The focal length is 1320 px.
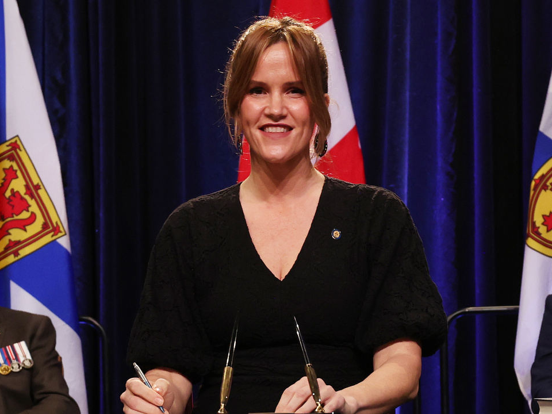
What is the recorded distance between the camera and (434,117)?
5.71m

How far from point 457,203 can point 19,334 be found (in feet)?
6.61

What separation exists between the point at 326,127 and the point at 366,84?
288cm

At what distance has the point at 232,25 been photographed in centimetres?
602

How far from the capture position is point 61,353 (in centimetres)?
504

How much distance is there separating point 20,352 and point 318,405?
116 inches

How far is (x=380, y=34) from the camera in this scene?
5864 millimetres

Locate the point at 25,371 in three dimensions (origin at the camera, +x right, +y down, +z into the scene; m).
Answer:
(-0.88, 0.58, 4.63)

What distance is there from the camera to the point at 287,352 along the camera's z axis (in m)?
2.74

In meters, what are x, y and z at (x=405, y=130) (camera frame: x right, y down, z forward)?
(0.56, -0.33, 5.68)

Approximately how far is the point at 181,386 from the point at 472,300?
3.15 m

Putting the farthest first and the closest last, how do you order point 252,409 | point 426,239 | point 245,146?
point 426,239, point 245,146, point 252,409

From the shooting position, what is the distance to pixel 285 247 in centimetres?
292

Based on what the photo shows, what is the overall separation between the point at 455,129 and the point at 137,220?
1.47m

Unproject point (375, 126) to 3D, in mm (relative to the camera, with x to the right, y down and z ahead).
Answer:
(442, -360, 5876)

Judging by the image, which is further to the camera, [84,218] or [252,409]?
[84,218]

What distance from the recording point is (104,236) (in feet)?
19.0

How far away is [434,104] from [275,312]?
123 inches

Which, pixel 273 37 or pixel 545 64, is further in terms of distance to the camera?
pixel 545 64

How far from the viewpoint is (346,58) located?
19.2 ft

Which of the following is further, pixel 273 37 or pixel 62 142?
pixel 62 142

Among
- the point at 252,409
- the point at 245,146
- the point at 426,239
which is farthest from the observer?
the point at 426,239

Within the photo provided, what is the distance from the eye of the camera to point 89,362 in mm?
5795
